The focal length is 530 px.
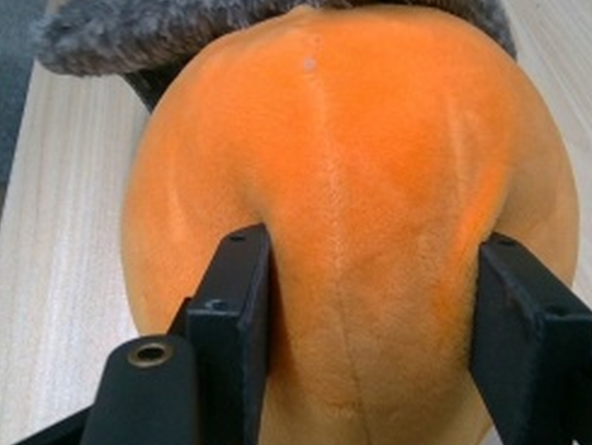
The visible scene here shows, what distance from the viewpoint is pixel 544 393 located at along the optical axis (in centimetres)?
6.8

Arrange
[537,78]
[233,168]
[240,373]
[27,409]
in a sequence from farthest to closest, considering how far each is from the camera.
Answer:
[537,78] > [27,409] > [233,168] > [240,373]

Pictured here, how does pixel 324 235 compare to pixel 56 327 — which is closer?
pixel 324 235

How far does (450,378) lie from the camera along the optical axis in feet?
0.277

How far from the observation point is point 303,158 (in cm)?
8.5

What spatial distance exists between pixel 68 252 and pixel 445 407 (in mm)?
162

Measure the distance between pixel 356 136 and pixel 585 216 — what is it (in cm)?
17.6

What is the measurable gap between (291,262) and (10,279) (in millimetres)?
152

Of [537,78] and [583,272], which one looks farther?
[537,78]

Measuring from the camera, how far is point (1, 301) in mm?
189

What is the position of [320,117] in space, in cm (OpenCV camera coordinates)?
(0.4, -1.7, 8.6)

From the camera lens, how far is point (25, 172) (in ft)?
0.737

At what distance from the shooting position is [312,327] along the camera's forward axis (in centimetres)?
8.2

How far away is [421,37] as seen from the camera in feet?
0.320

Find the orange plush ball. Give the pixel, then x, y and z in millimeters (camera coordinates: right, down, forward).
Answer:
(346, 214), at (8, -1, 81)

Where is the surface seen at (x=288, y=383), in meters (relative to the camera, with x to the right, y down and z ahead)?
(-0.001, 0.026, 0.085)

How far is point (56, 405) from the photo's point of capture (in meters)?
0.168
